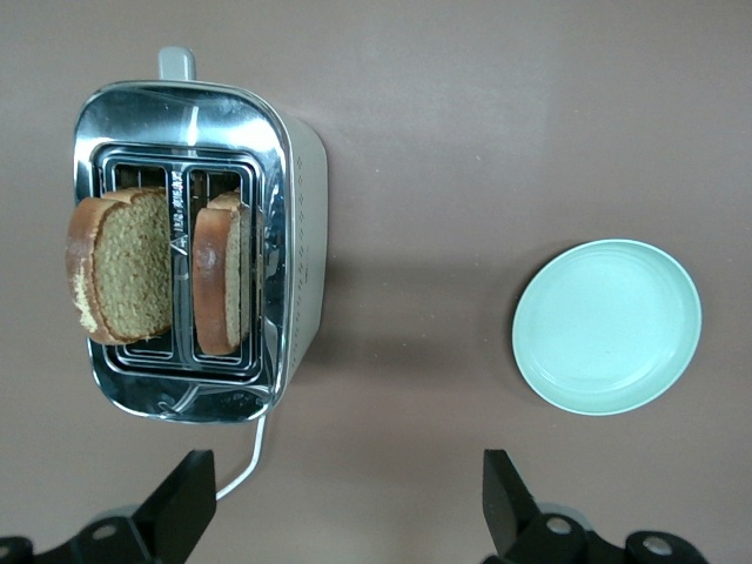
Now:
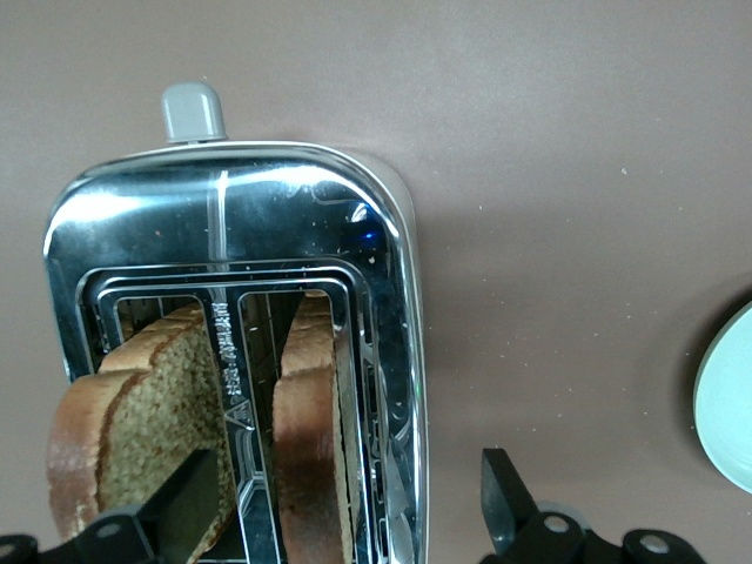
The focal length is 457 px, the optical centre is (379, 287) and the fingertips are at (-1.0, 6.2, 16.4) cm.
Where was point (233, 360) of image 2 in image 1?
[180, 208]
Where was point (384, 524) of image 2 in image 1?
[260, 331]
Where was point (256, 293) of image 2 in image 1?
[199, 170]
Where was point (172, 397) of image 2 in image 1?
[139, 228]
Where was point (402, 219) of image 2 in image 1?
[289, 138]
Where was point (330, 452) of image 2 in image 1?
[224, 242]
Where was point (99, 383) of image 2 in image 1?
[100, 200]
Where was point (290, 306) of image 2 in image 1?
[222, 192]
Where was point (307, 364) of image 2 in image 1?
[221, 207]
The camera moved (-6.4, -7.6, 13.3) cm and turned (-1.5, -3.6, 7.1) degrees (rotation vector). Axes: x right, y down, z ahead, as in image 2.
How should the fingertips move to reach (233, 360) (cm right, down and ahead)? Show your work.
Match in image 1: (180, 208)
Lens distortion: small
Corrected for the turn = (180, 208) rotated by (1.5, 3.6, -7.1) degrees = (204, 221)
Disparity in y = 221 - 360 = -139 px
Pixels from centre = 221 - 287 = -66 px
Depth = (focal length * move down - pixels from centre * move ahead) / disparity = (457 * (-7.6) - (-66) * 13.3) / (-139) = (-3473.2 - (-877.8)) / (-139) = -2595.4 / (-139) = 18.7 cm
Right of the camera = (x - centre x) * depth / focal length = (233 - 379) * 18.7 / 457 = -6.0 cm
Down from the camera = (y - centre y) * depth / focal length = (360 - 287) * 18.7 / 457 = 3.0 cm
From the fingertips = (right, down, depth) - fingertips = (-6.0, 3.0, 18.7) - (-1.0, 6.2, 16.4) = (-5.0, -3.2, 2.3) cm
Between the fingers? no
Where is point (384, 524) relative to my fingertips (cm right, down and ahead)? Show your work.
Match in image 1: (260, 331)
Lens distortion: small
Corrected for the turn = (260, 331) rotated by (1.5, 3.6, -7.1) degrees = (296, 331)
Disparity in y = 331 - 524 = -193 px
Pixels from centre = 331 - 287 = 44 px
Depth = (focal length * move down - pixels from centre * move ahead) / disparity = (457 * (-7.6) - 44 * 13.3) / (-193) = (-3473.2 - 585.2) / (-193) = -4058.4 / (-193) = 21.0 cm
Right of the camera = (x - centre x) * depth / focal length = (384 - 379) * 21.0 / 457 = 0.2 cm
Down from the camera = (y - centre y) * depth / focal length = (524 - 287) * 21.0 / 457 = 10.9 cm
From the fingertips = (right, down, depth) - fingertips = (0.2, 10.9, 21.0) - (-1.0, 6.2, 16.4) = (1.2, 4.7, 4.6) cm
Between the fingers? no
